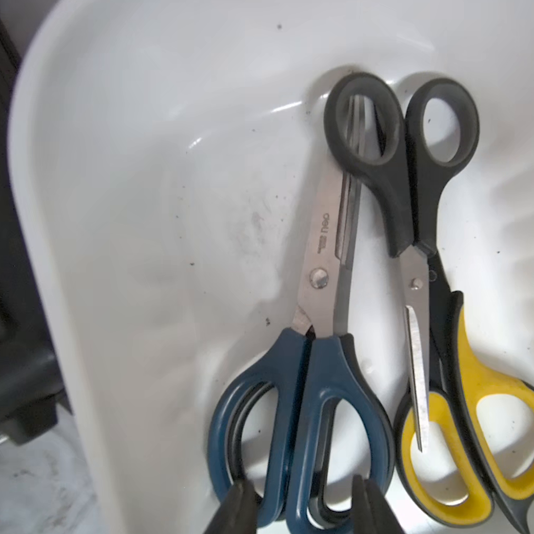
remaining stroke from the gripper tips to the white storage box at (x=162, y=106) = 3 inches.
the white storage box at (x=162, y=106) left/right of gripper = Left.
the blue-grey scissors at (x=318, y=309) up/down from approach axis (gripper frame) = 1 inch up.
the blue-grey scissors at (x=318, y=309) distance along gripper axis = 2 inches.
Euclidean distance to the yellow-and-black scissors at (x=471, y=385) from fingertips = 3 inches.
